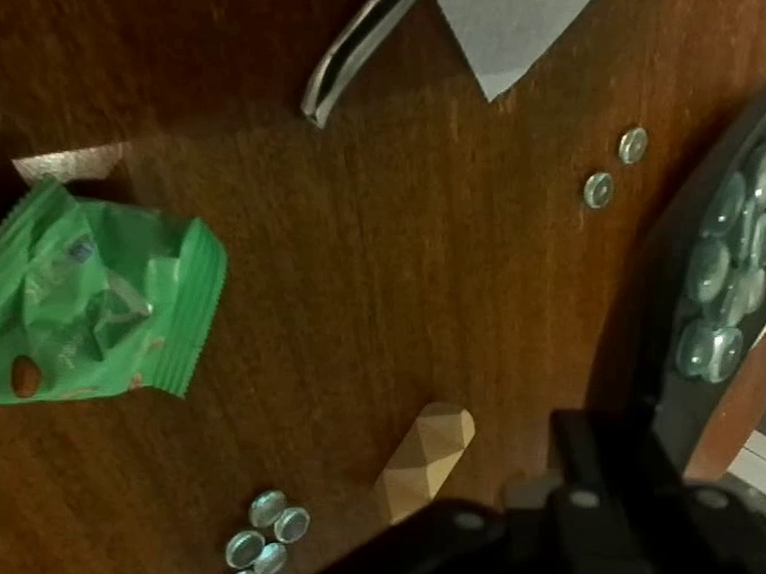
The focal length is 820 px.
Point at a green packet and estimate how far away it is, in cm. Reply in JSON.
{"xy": [68, 319], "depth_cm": 26.0}
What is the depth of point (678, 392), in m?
0.164
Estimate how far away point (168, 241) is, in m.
0.267
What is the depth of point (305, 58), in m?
0.303
